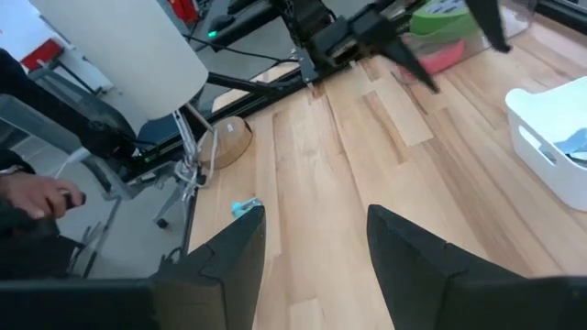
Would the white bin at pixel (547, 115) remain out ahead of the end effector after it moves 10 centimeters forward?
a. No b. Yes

b

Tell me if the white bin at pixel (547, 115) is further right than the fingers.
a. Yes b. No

a

